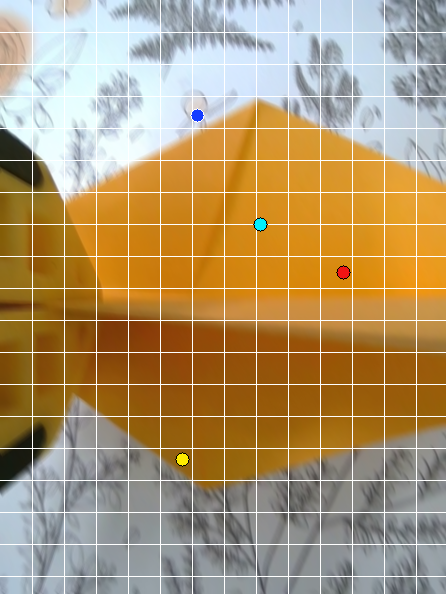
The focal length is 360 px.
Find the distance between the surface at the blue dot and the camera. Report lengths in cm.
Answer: 11.7
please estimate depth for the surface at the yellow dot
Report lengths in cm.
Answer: 8.2
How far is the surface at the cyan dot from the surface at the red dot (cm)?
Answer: 2.1
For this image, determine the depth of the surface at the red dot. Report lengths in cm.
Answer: 8.0
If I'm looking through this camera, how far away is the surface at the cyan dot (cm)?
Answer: 8.0
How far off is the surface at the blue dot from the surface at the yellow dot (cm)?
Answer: 10.3
